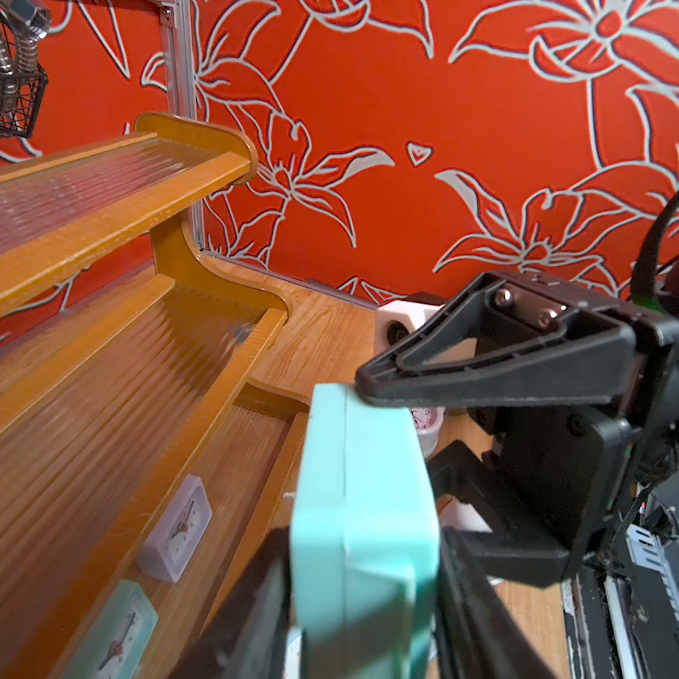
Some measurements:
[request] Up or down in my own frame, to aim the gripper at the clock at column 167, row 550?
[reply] Down
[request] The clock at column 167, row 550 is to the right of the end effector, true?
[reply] No
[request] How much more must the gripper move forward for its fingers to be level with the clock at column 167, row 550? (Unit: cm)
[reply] 13.0 cm
